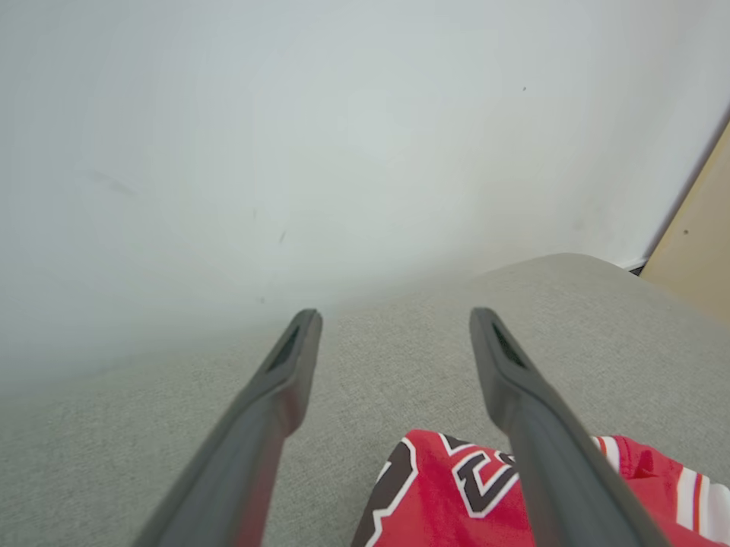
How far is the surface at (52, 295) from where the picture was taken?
~37.0cm
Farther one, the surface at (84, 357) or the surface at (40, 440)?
the surface at (84, 357)
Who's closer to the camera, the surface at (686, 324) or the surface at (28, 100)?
the surface at (28, 100)
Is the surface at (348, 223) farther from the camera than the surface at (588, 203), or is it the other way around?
the surface at (588, 203)
